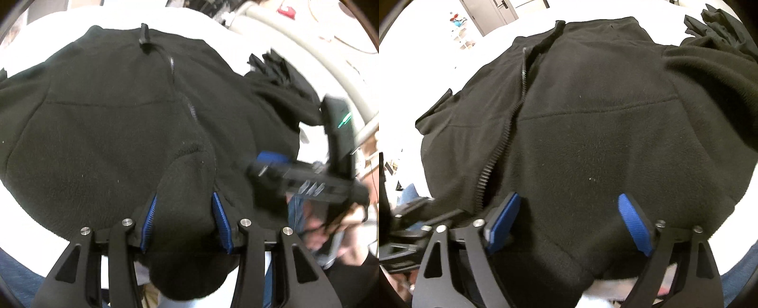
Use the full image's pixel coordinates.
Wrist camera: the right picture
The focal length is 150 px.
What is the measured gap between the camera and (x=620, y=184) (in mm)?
118

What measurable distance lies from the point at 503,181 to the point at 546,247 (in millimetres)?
91

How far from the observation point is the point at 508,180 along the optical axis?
0.157m

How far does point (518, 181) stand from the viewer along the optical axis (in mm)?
154

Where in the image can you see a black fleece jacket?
[604,130]

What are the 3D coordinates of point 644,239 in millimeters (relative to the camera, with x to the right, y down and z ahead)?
(40, 44, 62)

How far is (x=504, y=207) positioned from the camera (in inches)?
3.54

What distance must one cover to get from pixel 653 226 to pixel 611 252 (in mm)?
41

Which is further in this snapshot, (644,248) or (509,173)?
(509,173)

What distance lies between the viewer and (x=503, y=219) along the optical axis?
80 mm

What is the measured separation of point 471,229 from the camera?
6.3 centimetres

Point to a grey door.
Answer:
[493,12]

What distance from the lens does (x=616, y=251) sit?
8.7cm

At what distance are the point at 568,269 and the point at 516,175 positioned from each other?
0.112m

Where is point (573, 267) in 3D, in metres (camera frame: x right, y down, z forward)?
(0.003, 0.083, 0.086)

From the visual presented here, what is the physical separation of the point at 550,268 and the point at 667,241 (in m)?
0.085

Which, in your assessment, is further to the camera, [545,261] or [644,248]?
[545,261]

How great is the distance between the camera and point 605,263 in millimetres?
84
